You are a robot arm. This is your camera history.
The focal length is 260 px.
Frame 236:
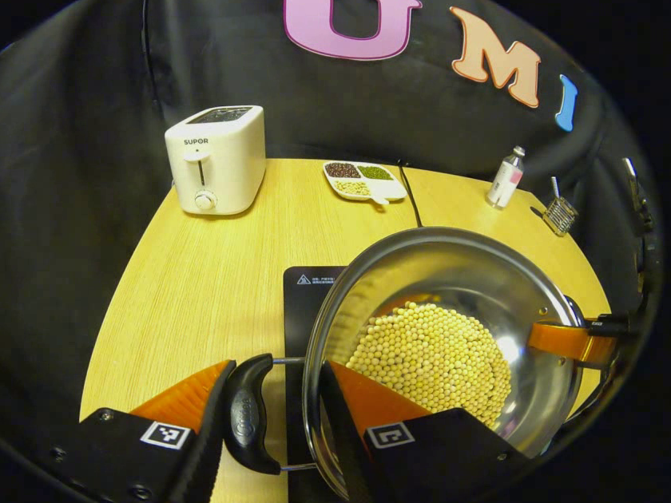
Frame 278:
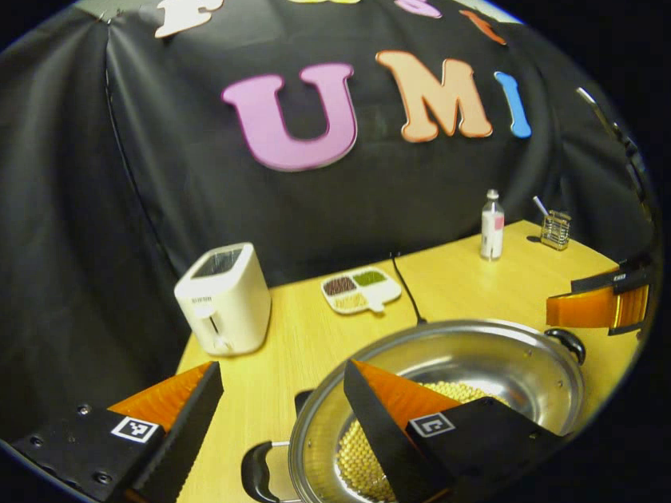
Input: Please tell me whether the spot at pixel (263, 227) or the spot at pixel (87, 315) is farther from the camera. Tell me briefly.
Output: Looks like the spot at pixel (263, 227).
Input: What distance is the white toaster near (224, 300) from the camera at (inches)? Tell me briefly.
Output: 14.2 inches.
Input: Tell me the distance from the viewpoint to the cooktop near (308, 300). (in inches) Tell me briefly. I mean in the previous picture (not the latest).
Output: Somewhere near 9.4 inches.
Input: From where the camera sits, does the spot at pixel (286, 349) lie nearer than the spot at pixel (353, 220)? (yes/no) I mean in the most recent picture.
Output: yes
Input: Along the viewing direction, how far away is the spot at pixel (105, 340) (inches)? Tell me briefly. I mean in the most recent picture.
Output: Close to 10.7 inches.
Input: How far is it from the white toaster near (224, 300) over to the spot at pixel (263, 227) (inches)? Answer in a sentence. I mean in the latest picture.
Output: My estimate is 12.1 inches.
